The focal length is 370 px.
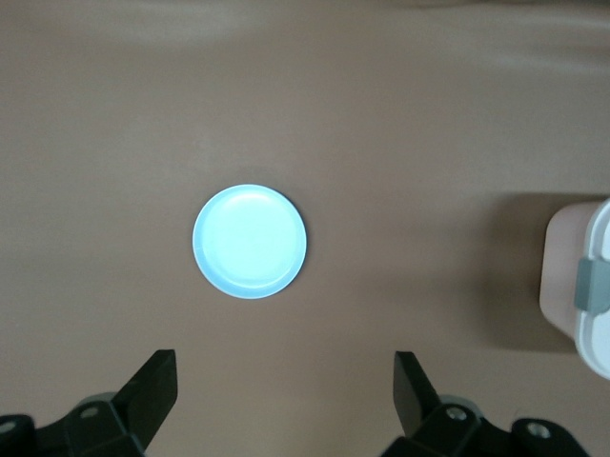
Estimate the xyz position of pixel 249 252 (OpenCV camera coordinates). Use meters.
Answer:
(-0.097, 0.033, 0.608)

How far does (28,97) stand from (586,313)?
88.0 centimetres

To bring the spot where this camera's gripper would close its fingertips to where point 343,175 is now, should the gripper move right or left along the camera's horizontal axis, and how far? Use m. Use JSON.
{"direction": "right", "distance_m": 0.067}

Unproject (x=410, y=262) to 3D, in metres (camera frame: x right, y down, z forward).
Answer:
(0.166, 0.048, 0.598)

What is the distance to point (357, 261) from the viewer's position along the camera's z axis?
604 millimetres

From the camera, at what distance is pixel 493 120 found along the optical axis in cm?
56.8

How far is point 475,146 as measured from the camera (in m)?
0.57

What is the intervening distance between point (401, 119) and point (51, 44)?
0.58 metres

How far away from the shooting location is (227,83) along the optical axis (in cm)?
58.8

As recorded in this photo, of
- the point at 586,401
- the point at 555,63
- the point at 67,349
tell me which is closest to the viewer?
the point at 555,63

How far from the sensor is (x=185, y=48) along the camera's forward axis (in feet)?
1.93

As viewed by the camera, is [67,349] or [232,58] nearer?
[232,58]

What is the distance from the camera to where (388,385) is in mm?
621

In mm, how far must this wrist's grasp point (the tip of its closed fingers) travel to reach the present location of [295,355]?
485

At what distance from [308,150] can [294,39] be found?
174 mm

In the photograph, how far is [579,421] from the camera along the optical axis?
0.61 m

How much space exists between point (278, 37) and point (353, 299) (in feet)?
1.43

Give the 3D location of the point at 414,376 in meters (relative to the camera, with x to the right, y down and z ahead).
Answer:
(0.037, 0.050, 0.128)

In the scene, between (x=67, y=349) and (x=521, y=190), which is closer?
(x=521, y=190)

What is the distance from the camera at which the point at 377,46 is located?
56.8 centimetres

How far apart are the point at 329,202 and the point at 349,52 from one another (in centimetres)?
23.4

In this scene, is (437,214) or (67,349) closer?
(437,214)

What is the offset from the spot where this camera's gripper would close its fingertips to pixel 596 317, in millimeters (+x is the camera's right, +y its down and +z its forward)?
(353, 39, 272)

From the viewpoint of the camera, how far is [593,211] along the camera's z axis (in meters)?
0.46

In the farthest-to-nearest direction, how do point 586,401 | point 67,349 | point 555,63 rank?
point 67,349 > point 586,401 > point 555,63

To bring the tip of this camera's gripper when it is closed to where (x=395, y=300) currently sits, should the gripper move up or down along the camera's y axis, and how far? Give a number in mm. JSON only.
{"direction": "down", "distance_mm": 49}

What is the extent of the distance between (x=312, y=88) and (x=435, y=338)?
17.81 inches
